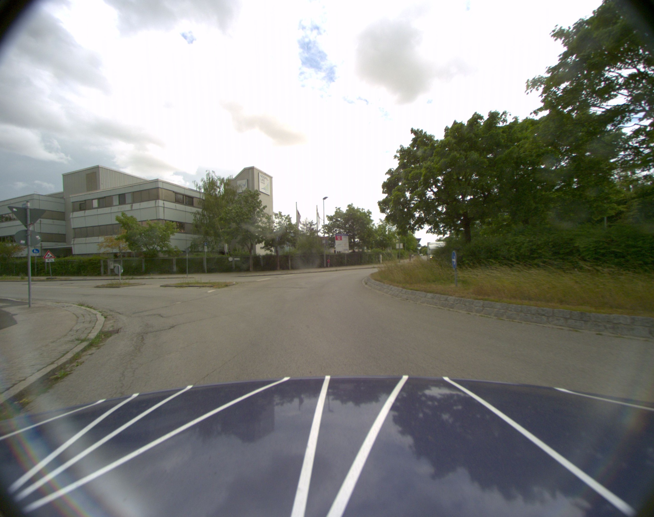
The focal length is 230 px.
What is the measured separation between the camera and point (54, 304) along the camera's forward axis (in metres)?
9.76

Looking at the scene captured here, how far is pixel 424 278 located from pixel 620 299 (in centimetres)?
491

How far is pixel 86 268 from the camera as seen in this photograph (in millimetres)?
25690

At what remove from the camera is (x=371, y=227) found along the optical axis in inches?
1282

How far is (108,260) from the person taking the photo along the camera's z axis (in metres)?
25.3

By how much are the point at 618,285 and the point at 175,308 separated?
473 inches

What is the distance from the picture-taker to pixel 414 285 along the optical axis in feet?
25.3

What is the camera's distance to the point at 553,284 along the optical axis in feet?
17.5

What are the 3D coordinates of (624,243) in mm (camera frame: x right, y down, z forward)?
(7874, -473, 6098)

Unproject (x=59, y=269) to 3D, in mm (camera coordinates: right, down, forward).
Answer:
(-31445, 974, 26831)

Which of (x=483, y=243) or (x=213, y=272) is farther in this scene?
(x=213, y=272)

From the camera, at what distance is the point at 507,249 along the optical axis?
8.24m

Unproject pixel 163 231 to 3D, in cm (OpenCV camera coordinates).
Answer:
(-1756, -319, 2451)

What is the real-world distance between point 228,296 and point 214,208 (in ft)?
85.7

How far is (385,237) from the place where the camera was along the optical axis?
147ft

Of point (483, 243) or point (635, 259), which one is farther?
point (483, 243)

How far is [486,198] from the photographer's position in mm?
12254

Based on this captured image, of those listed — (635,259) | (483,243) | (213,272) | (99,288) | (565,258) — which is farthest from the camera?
(213,272)

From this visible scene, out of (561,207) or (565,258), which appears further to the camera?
(561,207)

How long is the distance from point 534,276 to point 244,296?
32.6 ft

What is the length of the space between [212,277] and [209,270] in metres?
3.89

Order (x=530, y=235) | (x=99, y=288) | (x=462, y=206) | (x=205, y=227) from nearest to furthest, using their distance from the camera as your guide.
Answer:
(x=530, y=235), (x=462, y=206), (x=99, y=288), (x=205, y=227)

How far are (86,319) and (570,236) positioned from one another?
14.9 meters
